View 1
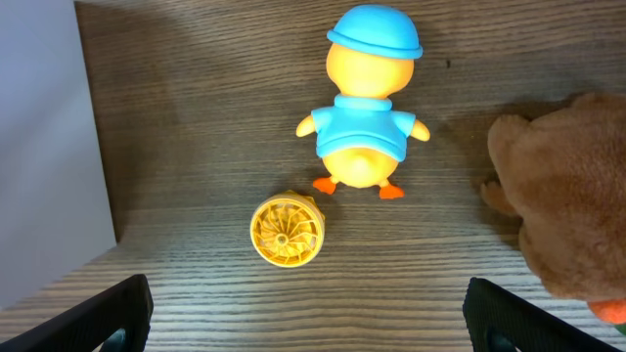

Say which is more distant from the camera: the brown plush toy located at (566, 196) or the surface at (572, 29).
Between the brown plush toy located at (566, 196) and the surface at (572, 29), the object deeper in the scene is the surface at (572, 29).

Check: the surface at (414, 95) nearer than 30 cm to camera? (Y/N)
Y

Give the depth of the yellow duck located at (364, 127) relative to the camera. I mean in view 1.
The distance from the camera to the yellow duck located at (364, 127) is 17.7 cm.

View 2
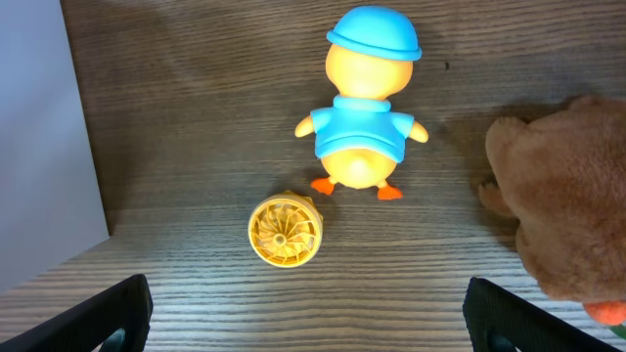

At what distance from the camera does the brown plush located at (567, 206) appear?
Relative to the camera, the brown plush located at (567, 206) sits at a depth of 14.9 cm.

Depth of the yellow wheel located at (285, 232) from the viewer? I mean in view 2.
The camera sees the yellow wheel located at (285, 232) at a depth of 21.6 cm.

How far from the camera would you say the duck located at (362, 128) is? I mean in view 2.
The picture puts the duck located at (362, 128) at a depth of 17.8 cm.

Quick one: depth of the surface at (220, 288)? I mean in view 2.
The surface at (220, 288) is at a depth of 25.8 cm.

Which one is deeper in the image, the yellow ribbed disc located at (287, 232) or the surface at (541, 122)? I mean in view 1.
Depth comparison of the surface at (541, 122) and the yellow ribbed disc located at (287, 232): the farther is the yellow ribbed disc located at (287, 232).

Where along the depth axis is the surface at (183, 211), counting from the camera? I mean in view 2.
Seen from the camera, the surface at (183, 211) lies at a depth of 24.9 cm.

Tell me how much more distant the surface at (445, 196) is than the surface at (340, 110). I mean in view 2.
The surface at (445, 196) is more remote from the camera than the surface at (340, 110) by 3.3 cm.

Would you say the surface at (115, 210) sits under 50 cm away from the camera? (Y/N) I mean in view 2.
Y

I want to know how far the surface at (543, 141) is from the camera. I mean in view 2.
The surface at (543, 141) is at a depth of 15.5 cm.

